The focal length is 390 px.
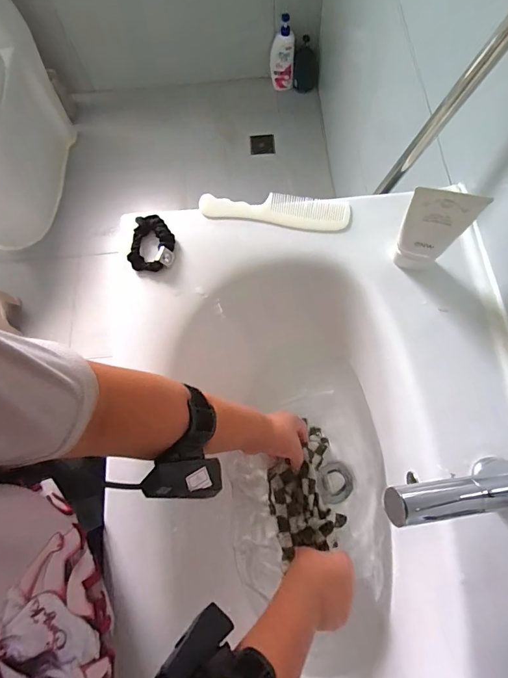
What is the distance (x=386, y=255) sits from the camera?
1.700ft

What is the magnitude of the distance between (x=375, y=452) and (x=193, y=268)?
0.378m

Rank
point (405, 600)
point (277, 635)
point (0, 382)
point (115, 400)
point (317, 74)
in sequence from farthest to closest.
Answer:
point (317, 74) → point (405, 600) → point (277, 635) → point (115, 400) → point (0, 382)

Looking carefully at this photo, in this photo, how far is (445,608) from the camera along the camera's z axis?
469mm

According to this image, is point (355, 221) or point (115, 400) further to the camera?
point (355, 221)

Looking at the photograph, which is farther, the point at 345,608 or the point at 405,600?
the point at 405,600

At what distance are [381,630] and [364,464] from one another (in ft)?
0.644

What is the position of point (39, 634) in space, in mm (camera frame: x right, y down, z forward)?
(-126, 174, 247)

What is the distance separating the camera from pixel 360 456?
585 millimetres

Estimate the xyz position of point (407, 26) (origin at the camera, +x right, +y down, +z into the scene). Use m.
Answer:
(0.554, -1.129, 1.294)

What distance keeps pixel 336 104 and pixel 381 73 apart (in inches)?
8.35

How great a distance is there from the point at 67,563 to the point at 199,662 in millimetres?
150

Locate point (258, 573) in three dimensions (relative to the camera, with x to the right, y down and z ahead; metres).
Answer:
(0.007, 0.311, 0.537)

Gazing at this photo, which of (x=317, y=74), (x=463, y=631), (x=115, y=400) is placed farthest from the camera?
(x=317, y=74)

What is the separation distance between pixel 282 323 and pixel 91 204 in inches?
60.54

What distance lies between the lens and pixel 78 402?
11.14 inches

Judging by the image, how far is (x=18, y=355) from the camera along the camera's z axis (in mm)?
245

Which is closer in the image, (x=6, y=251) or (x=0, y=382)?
(x=0, y=382)

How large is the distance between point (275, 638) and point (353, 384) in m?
0.336

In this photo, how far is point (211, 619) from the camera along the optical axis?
14.68 inches

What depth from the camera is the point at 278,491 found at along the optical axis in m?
0.554

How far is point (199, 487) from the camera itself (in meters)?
0.366

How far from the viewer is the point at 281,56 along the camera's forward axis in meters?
1.559
